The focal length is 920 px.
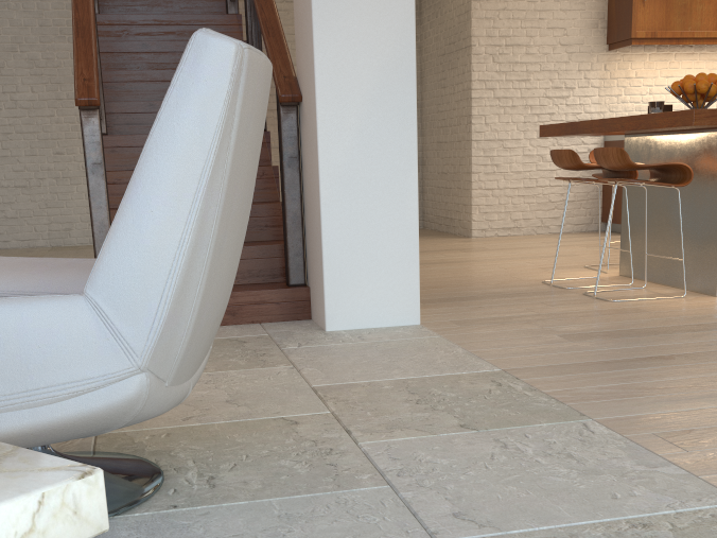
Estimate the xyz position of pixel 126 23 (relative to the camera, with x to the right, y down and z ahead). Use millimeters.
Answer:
(-1459, -1519, 6117)

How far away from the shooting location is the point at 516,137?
8847 millimetres

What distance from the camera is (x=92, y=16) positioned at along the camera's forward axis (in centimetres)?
465

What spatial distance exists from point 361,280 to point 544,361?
1.08 m

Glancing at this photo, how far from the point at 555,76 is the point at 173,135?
7563 mm

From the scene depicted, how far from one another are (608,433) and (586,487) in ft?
1.47

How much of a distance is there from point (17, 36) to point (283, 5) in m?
2.59

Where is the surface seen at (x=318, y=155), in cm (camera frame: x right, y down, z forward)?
(-17, -48, 411)

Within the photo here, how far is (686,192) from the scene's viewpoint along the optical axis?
5.07 m

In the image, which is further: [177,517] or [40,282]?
[40,282]

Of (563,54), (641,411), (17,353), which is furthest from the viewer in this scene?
(563,54)

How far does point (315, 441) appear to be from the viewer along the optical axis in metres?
2.50

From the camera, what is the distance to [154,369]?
5.96 ft

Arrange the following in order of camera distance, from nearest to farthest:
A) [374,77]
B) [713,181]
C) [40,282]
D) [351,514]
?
[351,514] < [40,282] < [374,77] < [713,181]

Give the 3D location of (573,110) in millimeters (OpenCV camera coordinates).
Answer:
(2010, -1454, 8952)

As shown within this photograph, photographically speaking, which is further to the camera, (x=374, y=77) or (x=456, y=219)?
(x=456, y=219)

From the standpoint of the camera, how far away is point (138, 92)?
5.69 meters

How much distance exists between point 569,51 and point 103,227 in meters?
5.80

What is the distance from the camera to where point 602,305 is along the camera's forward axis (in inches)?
184

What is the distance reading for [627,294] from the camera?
5000mm

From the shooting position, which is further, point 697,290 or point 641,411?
point 697,290

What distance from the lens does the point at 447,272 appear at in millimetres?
6265

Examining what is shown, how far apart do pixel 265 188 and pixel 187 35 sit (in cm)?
159
